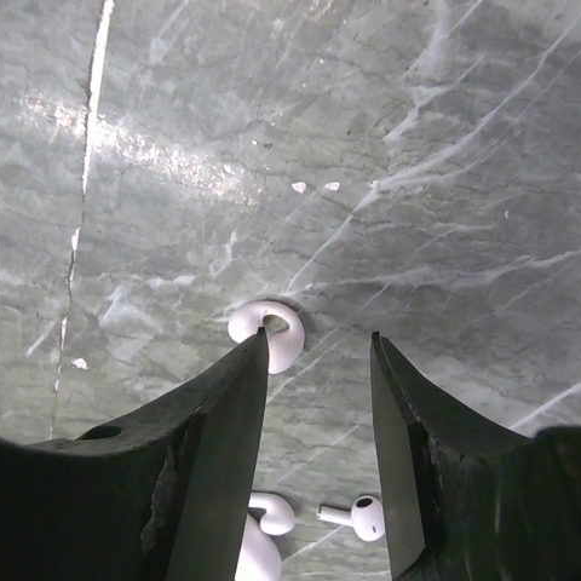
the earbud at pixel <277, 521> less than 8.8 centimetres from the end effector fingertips No.
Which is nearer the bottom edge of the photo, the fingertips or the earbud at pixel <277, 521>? The earbud at pixel <277, 521>.
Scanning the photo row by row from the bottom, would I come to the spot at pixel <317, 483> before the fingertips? Yes.
